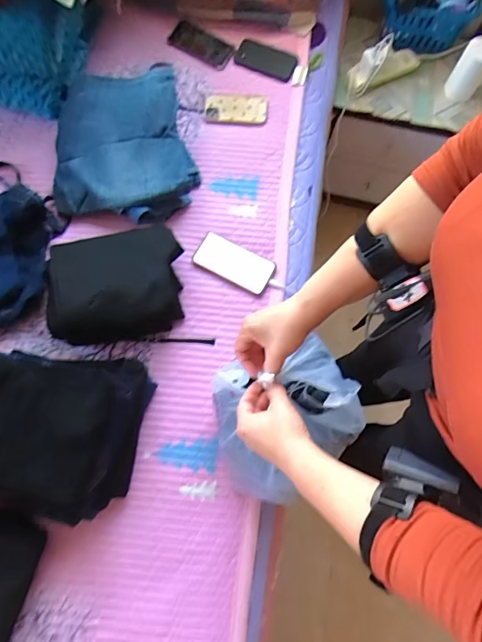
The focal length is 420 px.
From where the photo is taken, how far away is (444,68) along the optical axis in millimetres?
1138

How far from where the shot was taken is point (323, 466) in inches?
16.20

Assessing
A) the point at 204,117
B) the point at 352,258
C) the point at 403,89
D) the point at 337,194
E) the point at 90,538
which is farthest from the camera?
the point at 337,194

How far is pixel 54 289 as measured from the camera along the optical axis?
27.14 inches

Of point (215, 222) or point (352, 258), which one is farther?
point (215, 222)

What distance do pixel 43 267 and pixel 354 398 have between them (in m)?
0.617

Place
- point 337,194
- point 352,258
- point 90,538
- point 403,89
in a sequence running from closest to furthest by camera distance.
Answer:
point 352,258 < point 90,538 < point 403,89 < point 337,194

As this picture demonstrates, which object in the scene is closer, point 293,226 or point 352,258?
point 352,258

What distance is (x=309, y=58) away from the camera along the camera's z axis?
3.372 ft

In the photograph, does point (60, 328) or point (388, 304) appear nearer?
point (388, 304)

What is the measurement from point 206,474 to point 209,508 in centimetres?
5.5

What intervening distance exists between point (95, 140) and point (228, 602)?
2.875ft

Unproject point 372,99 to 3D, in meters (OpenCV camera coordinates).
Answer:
(0.344, -0.579, 1.098)

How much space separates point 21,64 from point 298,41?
2.093 ft

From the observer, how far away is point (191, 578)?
67.9 centimetres

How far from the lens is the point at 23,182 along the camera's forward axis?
34.62 inches

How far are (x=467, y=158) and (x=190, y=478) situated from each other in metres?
0.619

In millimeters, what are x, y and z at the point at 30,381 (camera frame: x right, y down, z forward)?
(-308, 88, 602)

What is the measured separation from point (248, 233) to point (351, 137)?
48.1cm

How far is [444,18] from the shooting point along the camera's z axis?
3.539 feet

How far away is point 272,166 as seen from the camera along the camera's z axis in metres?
0.922

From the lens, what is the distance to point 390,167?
1222mm

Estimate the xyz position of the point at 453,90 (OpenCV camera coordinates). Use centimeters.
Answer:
(55.2, -60.0, 109.4)
